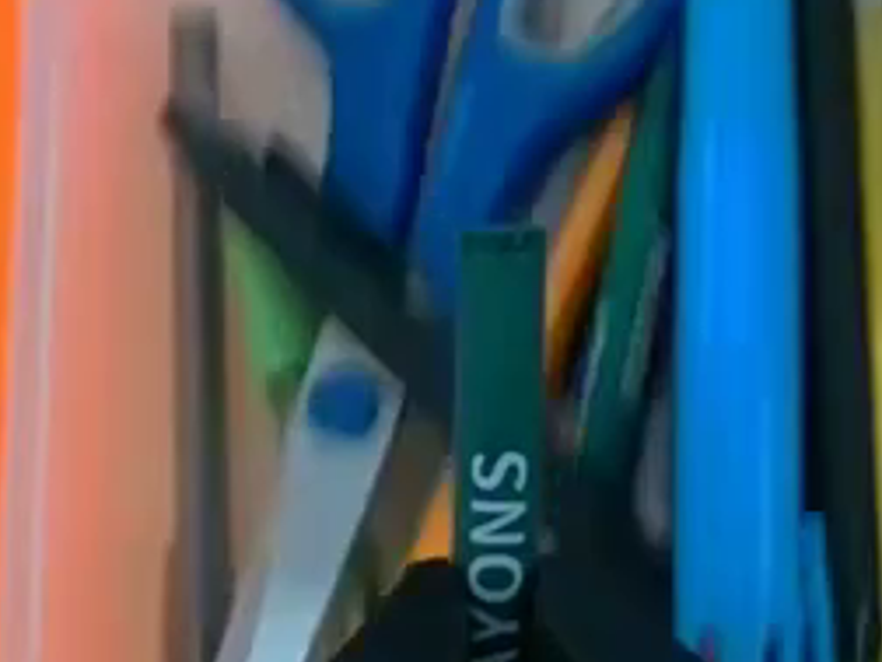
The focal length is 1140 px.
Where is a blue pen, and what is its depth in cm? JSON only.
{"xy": [736, 338], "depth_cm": 13.3}
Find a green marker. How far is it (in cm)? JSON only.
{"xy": [505, 253], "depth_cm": 10.2}
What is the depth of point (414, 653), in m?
0.08
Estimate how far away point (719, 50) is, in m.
0.14
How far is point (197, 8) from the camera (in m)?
0.20
